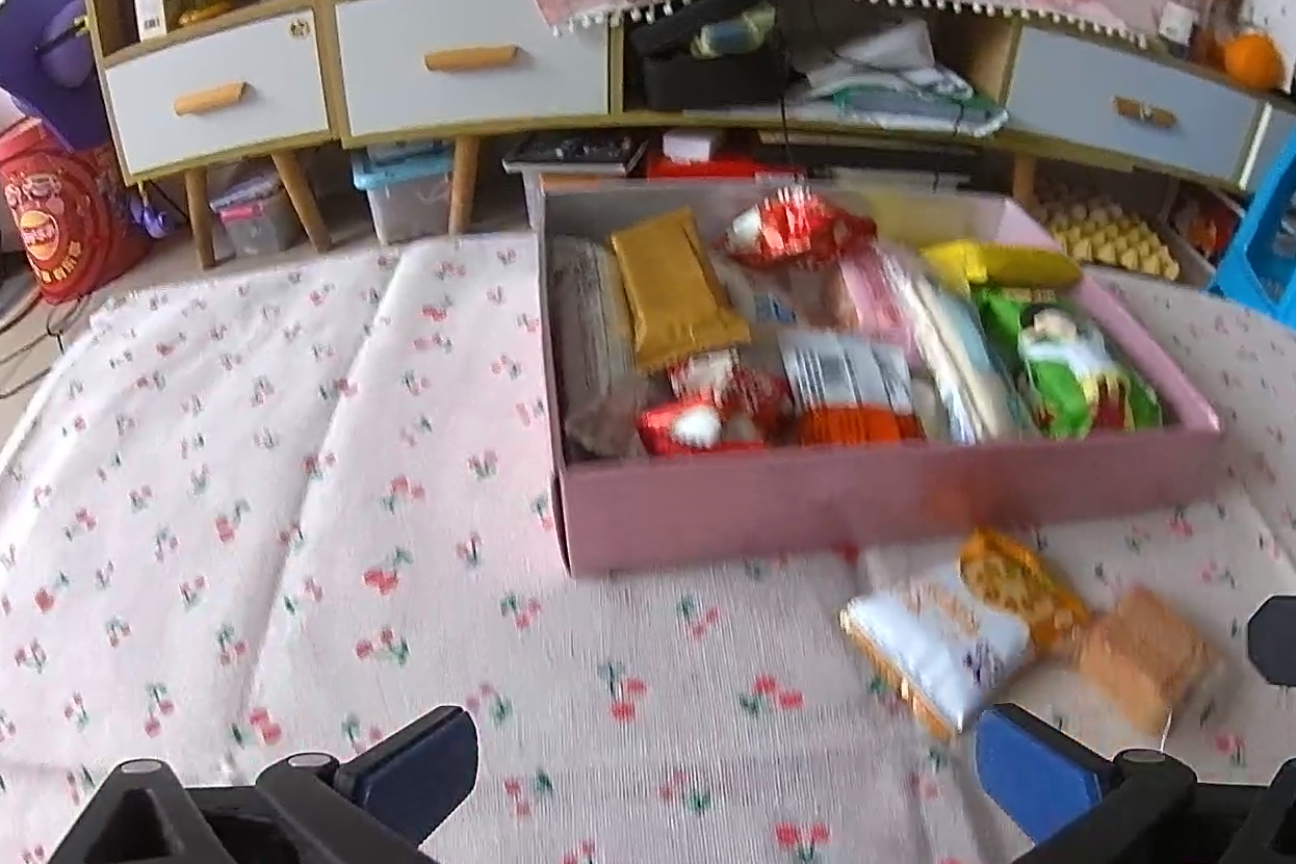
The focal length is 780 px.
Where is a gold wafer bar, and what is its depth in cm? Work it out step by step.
Position in the image: (675, 298)
Endpoints: (626, 304), (717, 275)
Size in pixels = √((717 − 626)² + (304 − 275)²) = 96 px
Physical size ≈ 3.6 cm
Distance = focal length × physical size ÷ size in pixels = 780 × 3.6 ÷ 96 = 29.2 cm
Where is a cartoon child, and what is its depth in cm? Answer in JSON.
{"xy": [1076, 359], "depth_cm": 27.3}
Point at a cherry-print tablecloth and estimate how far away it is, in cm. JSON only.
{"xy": [211, 490], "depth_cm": 25.4}
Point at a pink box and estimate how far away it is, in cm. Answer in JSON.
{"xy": [878, 490], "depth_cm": 23.6}
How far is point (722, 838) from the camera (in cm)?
18.6
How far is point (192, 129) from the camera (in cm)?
80.1
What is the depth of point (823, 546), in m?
0.252
